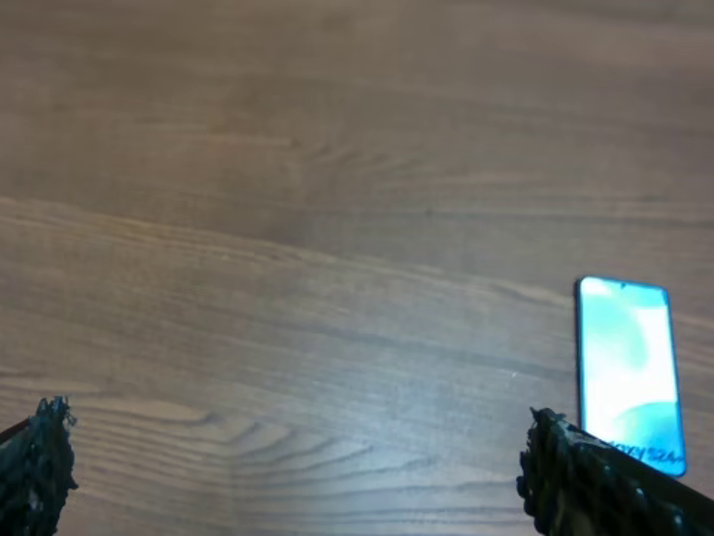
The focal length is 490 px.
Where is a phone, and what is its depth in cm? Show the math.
Position in the image: (631, 410)
Edge pixels: (579, 381), (676, 371)
Size in pixels = sqrt((676 - 579)^2 + (381 - 371)^2) = 98 px
Physical size: about 7.9 cm
Distance = focal length * physical size / size in pixels = 490 * 7.9 / 98 = 39.5 cm
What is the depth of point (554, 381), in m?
0.403
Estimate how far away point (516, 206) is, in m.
0.471
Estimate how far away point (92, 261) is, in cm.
45.6
